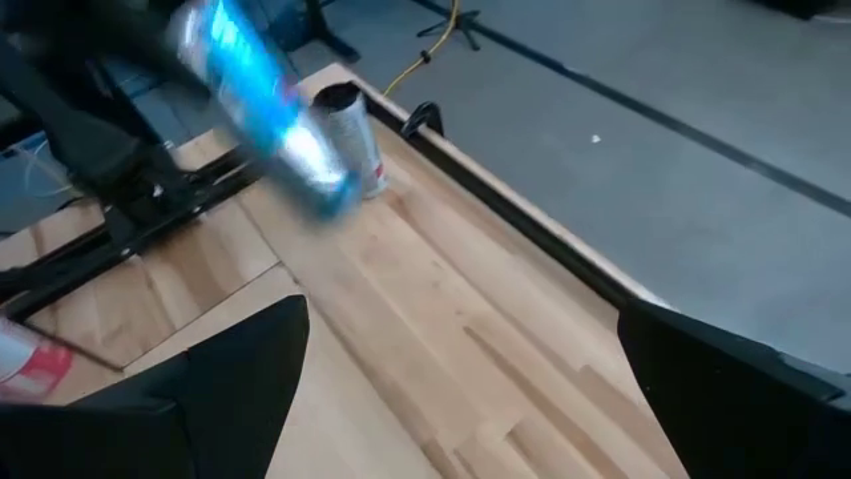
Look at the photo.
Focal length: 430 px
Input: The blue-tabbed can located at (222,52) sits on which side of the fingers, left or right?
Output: Left.
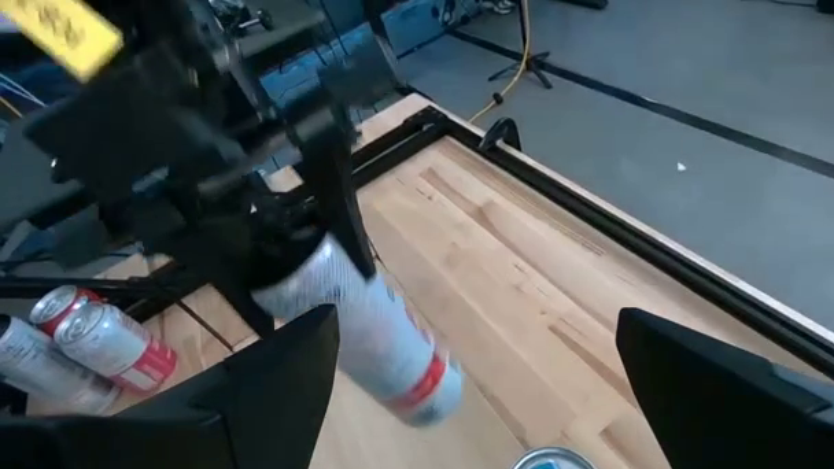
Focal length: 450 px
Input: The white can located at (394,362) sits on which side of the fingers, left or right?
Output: Left.
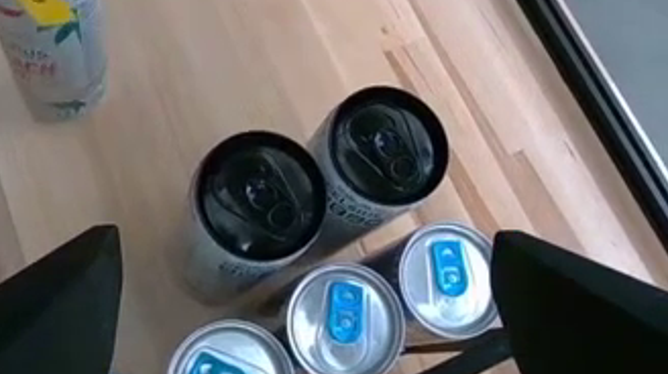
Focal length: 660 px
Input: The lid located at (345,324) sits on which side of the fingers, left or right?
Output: Right.
